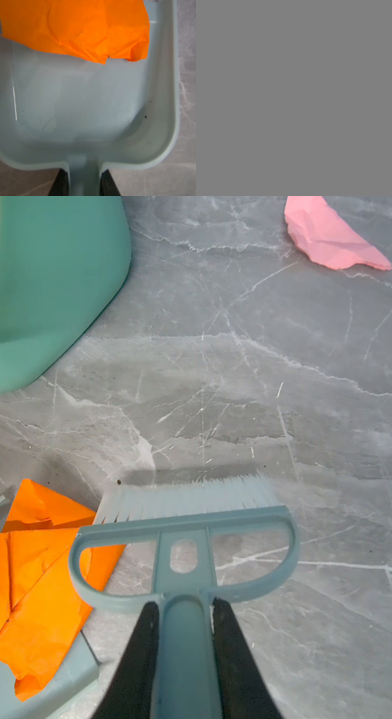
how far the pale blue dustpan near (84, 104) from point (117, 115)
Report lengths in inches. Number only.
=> 1.1
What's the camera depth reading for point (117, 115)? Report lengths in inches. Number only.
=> 4.0
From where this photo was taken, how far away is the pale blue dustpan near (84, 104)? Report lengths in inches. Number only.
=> 3.8
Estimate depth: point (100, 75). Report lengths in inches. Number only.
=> 3.9
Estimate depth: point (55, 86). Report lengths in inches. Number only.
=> 3.7
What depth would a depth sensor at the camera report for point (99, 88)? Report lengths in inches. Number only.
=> 3.9
